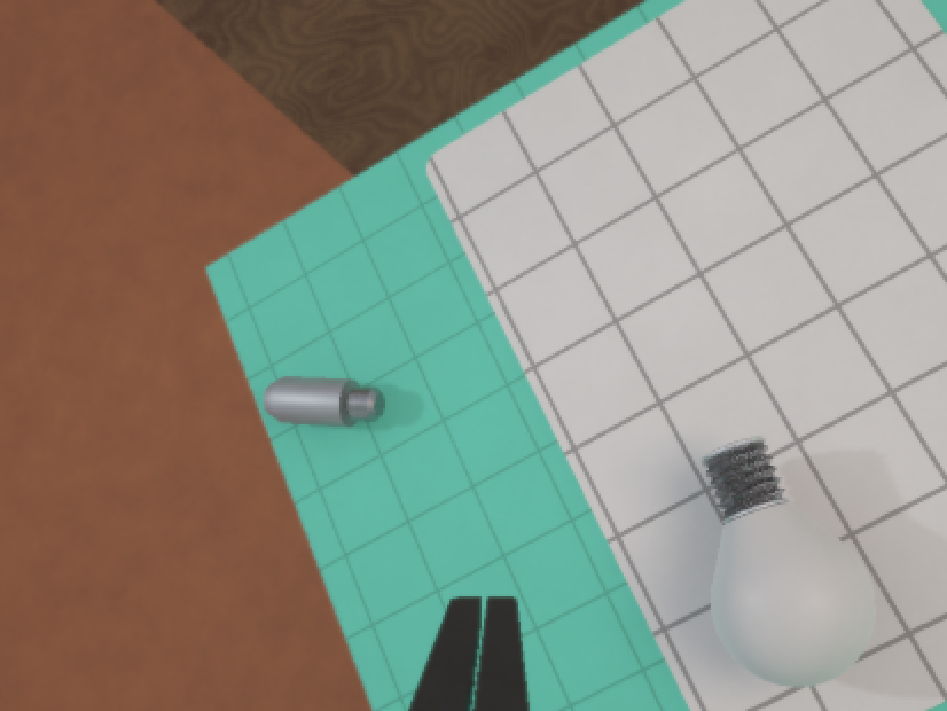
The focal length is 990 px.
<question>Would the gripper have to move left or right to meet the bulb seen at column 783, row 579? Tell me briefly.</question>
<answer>My answer: right.</answer>
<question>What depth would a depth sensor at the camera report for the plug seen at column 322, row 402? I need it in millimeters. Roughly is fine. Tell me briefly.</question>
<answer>429 mm.</answer>
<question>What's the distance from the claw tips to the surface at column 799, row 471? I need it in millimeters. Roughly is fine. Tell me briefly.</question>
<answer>Roughly 258 mm.</answer>
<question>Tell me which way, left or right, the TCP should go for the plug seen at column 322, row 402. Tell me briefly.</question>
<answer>Left for the plug seen at column 322, row 402.</answer>
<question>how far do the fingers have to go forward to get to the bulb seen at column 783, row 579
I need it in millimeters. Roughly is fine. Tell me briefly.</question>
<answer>Estimated 161 mm.</answer>
